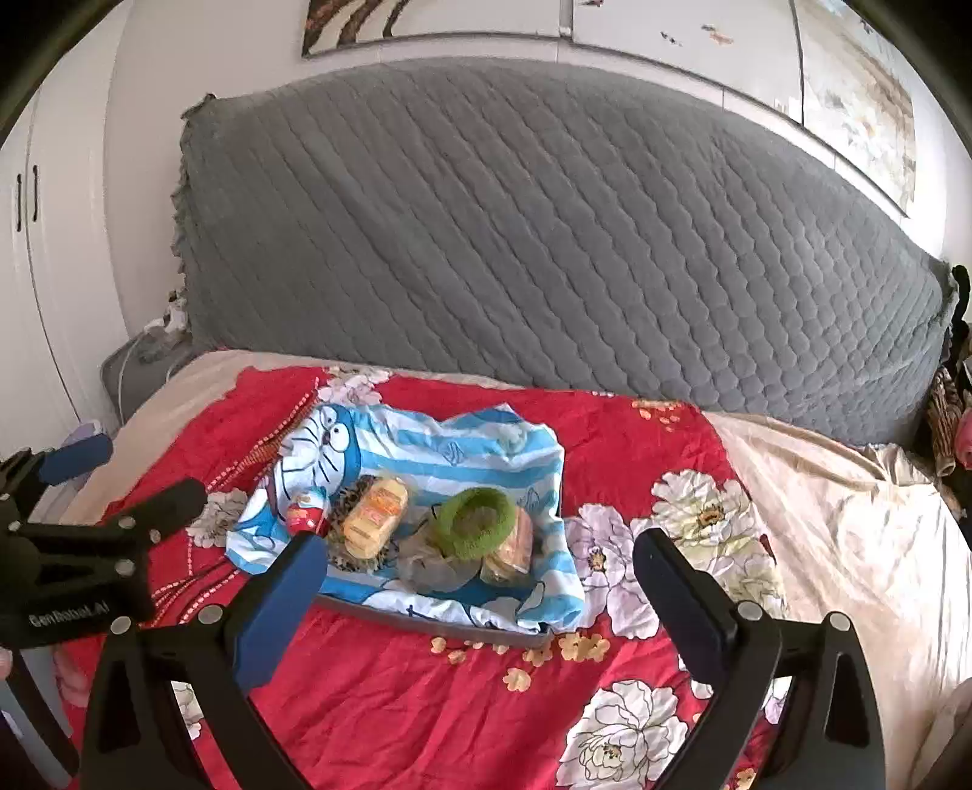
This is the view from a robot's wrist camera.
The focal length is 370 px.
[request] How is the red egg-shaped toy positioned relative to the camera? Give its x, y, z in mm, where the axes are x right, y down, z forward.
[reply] -170, 88, 323
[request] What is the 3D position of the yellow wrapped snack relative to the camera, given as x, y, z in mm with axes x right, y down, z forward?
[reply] -97, 83, 321
